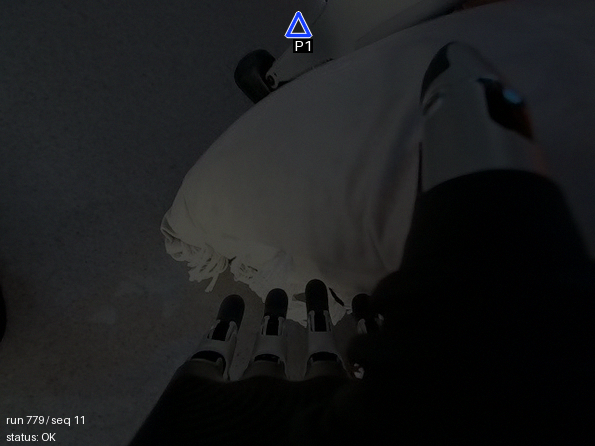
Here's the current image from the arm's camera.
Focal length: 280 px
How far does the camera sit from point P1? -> ~47.4 cm
